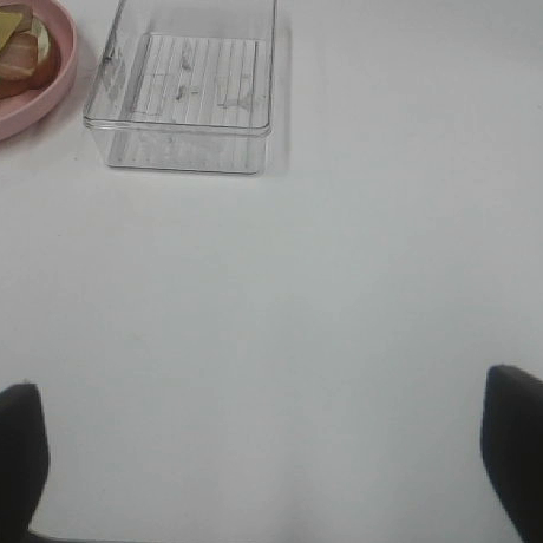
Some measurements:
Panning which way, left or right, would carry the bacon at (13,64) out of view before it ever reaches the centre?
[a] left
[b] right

[b] right

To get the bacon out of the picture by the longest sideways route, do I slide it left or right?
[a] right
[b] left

[a] right

